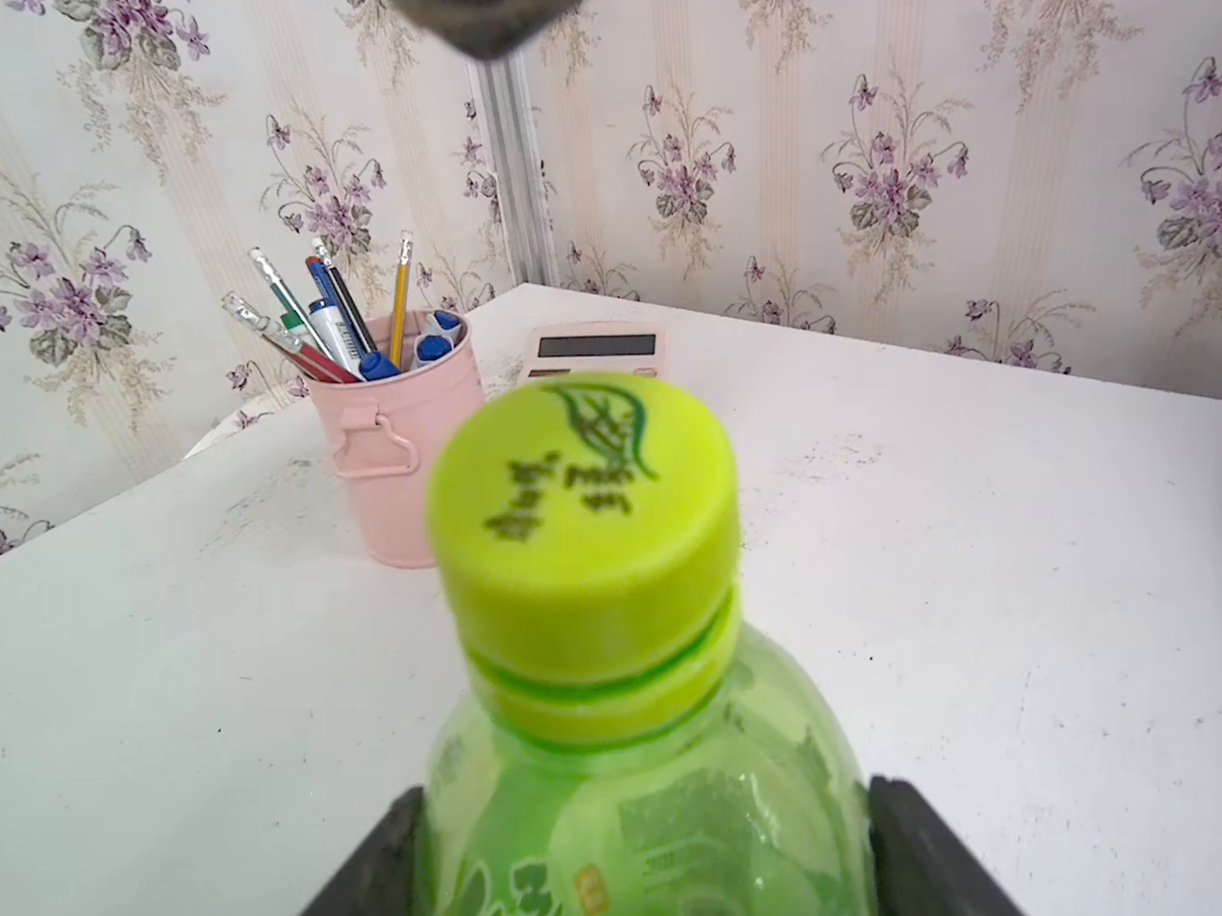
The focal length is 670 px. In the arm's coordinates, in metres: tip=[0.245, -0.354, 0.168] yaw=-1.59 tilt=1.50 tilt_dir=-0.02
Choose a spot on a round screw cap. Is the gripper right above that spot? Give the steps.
Round screw cap: at (582, 511)
Going straight down, the gripper lands at: (662, 816)
Error right in the image ~ -0.004 m
Error up in the image ~ -0.005 m (as if seen from straight overhead; perspective puts the point's pixel above the landing spot)
Image right, in the arm's axes = (cos(yaw), sin(yaw)) = (cos(-1.59), sin(-1.59)) = (-0.019, -1.000)
Image up, in the arm's axes = (-sin(yaw), cos(yaw)) = (1.000, -0.019)
Move = error right * image right + error up * image up = -0.004 * (-0.019, -1.000) + (-0.005) * (1.000, -0.019) = (-0.005, 0.004) m
Target = tip + move = (0.245, -0.354) + (-0.005, 0.004) = (0.240, -0.350) m
Length of the move = sqrt((-0.005)**2 + 0.004**2) = 0.006 m
Lined up (within 0.02 m)? 0.006 < 0.02, so yes
